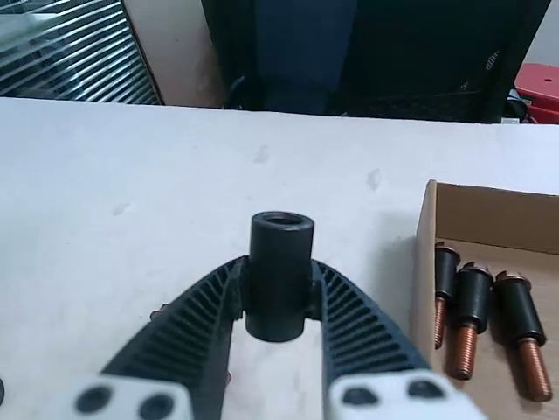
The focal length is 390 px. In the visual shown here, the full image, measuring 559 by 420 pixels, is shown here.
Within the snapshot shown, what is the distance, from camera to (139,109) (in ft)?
1.560

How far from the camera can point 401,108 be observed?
0.656m

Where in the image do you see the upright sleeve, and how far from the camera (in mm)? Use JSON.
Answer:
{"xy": [281, 237], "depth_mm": 118}

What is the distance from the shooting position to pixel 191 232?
0.992ft

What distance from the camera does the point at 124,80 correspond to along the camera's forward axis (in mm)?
1149

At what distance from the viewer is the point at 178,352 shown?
0.088 metres

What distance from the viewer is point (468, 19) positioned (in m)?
0.530

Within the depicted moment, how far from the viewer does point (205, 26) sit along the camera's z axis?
5.203 feet

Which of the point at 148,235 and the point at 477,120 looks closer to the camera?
the point at 148,235

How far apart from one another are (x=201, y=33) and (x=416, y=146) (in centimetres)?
140.3

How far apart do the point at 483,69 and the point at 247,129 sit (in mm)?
408

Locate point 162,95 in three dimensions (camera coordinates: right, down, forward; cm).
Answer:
(-40.4, -37.0, 128.1)

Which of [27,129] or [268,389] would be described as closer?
[268,389]

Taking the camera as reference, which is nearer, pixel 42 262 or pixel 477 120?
pixel 42 262

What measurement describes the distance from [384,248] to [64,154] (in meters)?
0.331

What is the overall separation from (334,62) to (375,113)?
21.5 centimetres

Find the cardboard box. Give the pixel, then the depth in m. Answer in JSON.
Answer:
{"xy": [489, 213], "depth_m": 0.260}

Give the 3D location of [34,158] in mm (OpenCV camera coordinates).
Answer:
(-255, -52, 399)

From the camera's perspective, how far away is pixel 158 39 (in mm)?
1244
